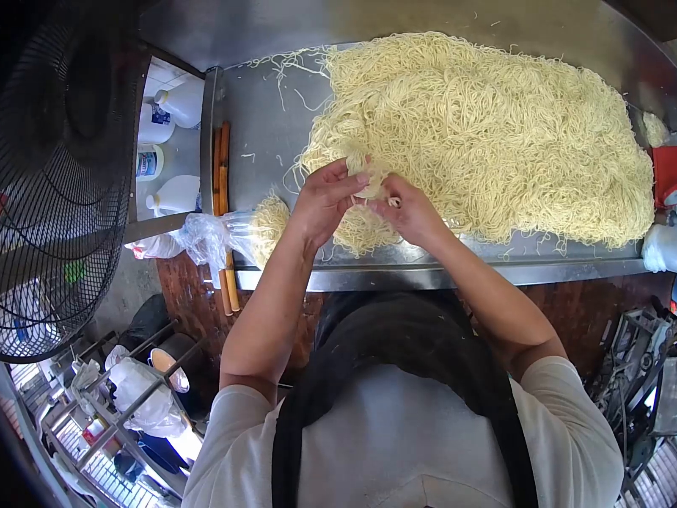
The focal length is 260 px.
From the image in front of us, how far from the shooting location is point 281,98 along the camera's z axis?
540mm

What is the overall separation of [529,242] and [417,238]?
389 mm

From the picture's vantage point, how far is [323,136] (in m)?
0.498

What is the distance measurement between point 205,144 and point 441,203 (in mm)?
595

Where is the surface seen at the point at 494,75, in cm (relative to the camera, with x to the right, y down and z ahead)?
(32.2, -39.1, 38.7)

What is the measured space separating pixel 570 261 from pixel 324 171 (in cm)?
68.0

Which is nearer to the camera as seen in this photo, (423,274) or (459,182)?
(459,182)

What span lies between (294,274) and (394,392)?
7.86 inches

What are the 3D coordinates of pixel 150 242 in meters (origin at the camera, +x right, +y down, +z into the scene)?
(-1.143, -0.071, 1.269)

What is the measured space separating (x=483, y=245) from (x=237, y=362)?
56.1 centimetres

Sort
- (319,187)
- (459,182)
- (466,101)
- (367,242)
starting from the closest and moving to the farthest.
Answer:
(319,187), (466,101), (459,182), (367,242)

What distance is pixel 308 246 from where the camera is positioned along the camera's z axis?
34.8 cm

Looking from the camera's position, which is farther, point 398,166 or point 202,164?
point 202,164

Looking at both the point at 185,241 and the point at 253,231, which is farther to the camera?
the point at 253,231

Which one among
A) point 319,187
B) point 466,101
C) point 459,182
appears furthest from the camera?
point 459,182

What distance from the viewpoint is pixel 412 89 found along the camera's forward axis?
1.306 feet

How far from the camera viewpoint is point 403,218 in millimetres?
368

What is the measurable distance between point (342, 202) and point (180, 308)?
6.452 feet

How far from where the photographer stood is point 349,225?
0.542m

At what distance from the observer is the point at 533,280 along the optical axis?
528 mm

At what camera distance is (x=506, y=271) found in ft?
1.830

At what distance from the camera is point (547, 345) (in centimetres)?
27.4

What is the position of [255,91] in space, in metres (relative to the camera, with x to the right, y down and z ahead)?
(-0.222, -0.406, 0.545)
